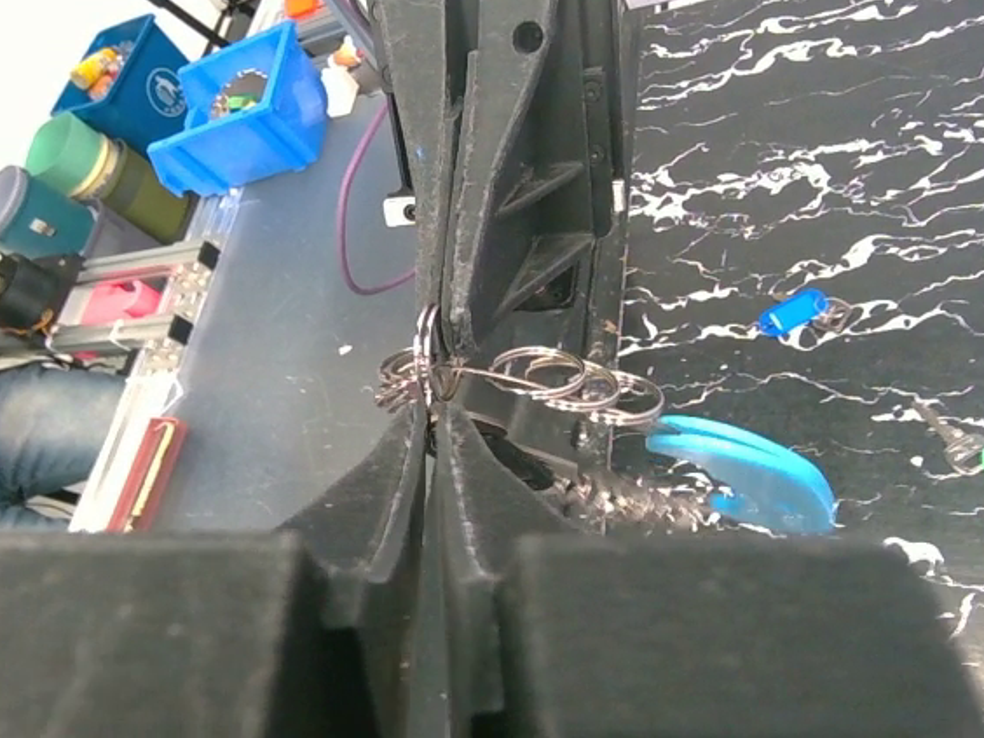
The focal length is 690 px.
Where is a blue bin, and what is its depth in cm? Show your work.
Pixel: (273, 136)
Endpoints: (150, 159), (320, 83)
Apparent size = √((320 − 150)² + (159 − 83)²) = 186 px
Real size ≈ 24.3 cm
Depth = focal length × real size ÷ apparent size = 690 × 24.3 ÷ 186 = 90.1 cm
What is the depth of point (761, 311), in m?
0.515
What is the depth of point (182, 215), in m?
2.392
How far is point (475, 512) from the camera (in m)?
0.086
